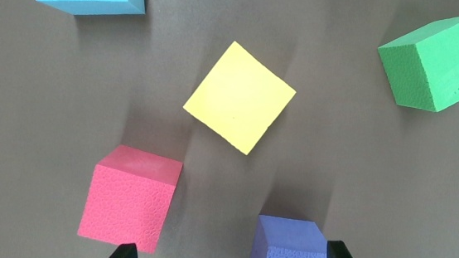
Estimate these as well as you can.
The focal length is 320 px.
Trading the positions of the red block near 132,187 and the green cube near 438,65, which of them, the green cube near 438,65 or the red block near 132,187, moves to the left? the green cube
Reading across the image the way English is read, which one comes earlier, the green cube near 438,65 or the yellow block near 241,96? the yellow block
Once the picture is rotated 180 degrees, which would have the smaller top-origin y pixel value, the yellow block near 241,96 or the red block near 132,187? the red block
